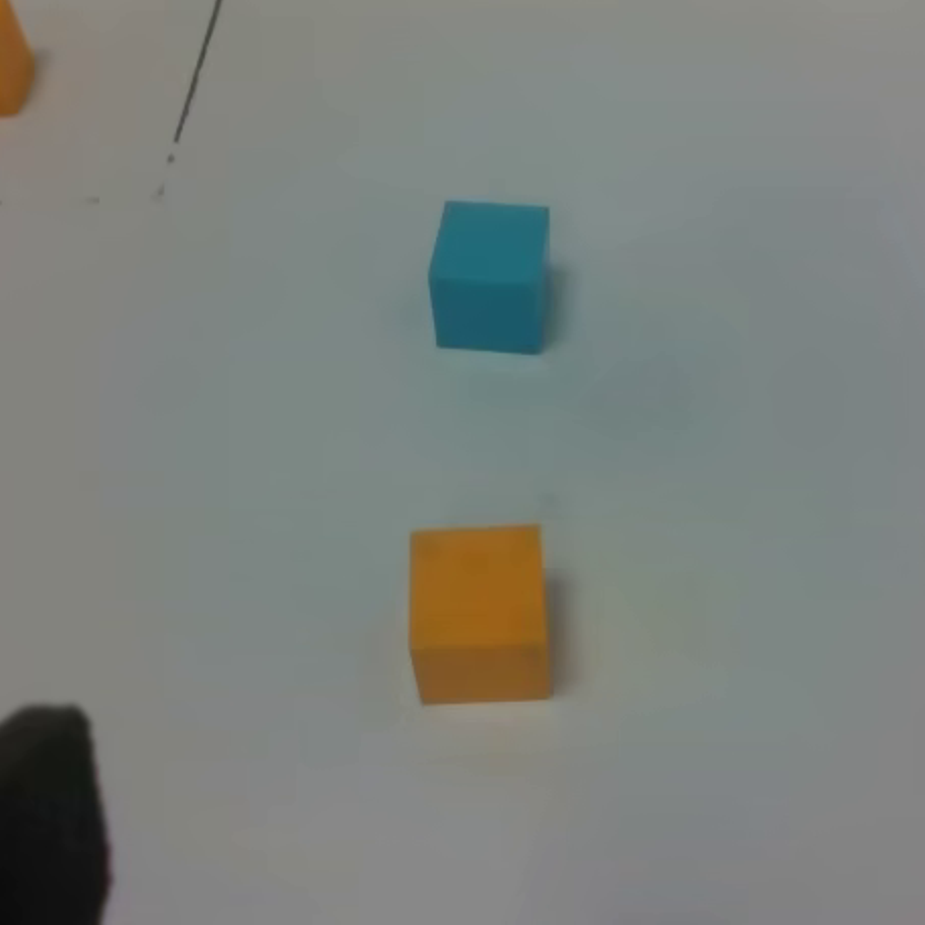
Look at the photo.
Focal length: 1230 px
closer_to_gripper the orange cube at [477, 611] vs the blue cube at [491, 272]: the orange cube
